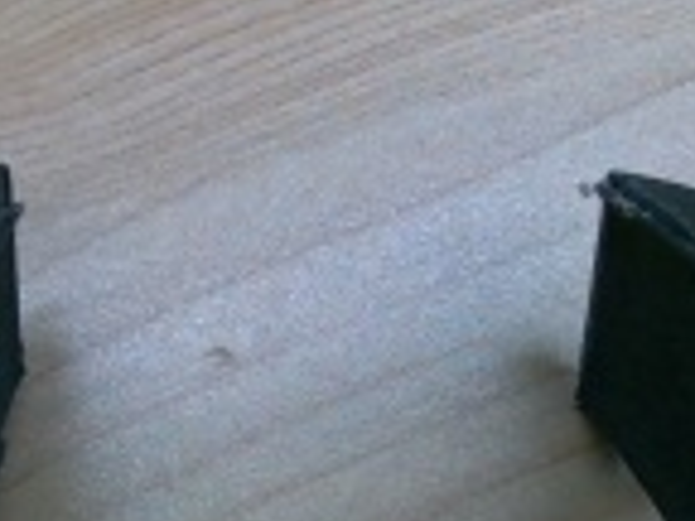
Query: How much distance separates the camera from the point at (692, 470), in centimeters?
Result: 8.2
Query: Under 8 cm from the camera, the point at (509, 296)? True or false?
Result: false
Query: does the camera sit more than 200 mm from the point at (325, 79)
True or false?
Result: false
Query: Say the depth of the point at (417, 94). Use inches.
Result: 5.0
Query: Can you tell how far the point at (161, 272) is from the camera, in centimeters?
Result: 11.2
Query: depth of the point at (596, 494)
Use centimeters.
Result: 10.7
